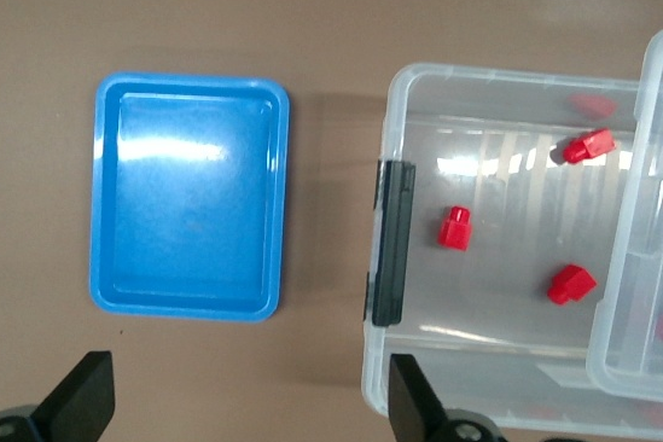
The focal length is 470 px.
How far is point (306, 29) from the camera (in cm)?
65.0
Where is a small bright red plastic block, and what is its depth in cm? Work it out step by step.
Pixel: (573, 283)
Opposite edges: (552, 300), (587, 270)
Size in pixels = √((587 - 552)² + (300 - 270)²) = 46 px
Real size ≈ 6.1 cm
Distance from the camera = focal length × real size / size in pixels = 470 × 6.1 / 46 = 62.3 cm
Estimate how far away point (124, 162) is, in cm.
66.5
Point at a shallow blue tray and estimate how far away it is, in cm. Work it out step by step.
Pixel: (192, 147)
Opposite edges: (181, 315), (193, 76)
Size in pixels = √((193 - 181)² + (315 - 76)²) = 239 px
Real size ≈ 32.8 cm
Distance from the camera = focal length × real size / size in pixels = 470 × 32.8 / 239 = 64.5 cm
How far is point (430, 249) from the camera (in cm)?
66.5
